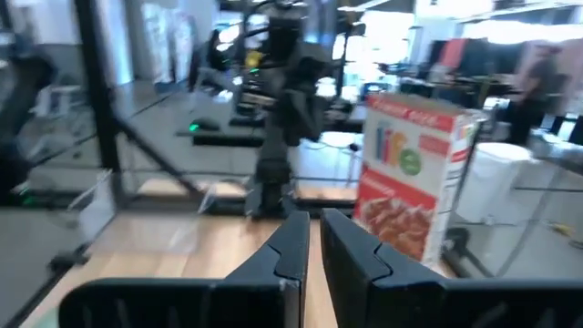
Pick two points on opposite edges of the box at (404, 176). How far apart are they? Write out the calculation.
True span ≈ 18.4 cm
Edge pixels: (362, 169), (457, 186)
Span in the image = √((457 − 362)² + (186 − 169)²) = 97 px
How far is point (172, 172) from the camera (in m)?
0.657
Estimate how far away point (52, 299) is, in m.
0.457
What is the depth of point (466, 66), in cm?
375.7
